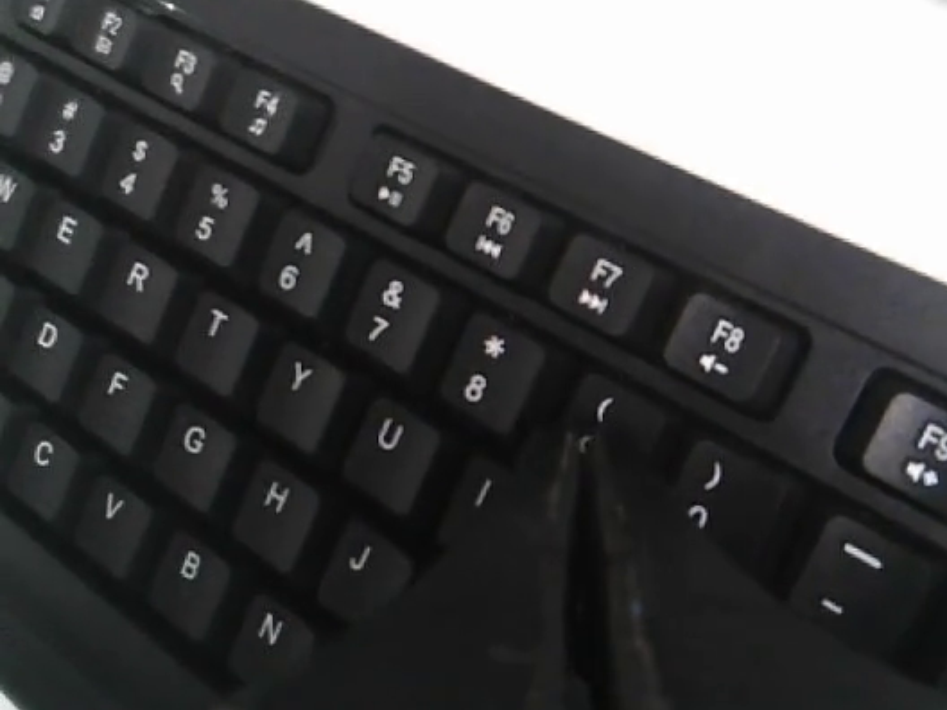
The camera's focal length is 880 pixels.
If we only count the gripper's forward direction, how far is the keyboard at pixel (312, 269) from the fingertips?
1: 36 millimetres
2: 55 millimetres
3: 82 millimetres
1: 36 millimetres
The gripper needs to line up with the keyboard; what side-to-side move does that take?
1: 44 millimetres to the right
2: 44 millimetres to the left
2: 44 millimetres to the left
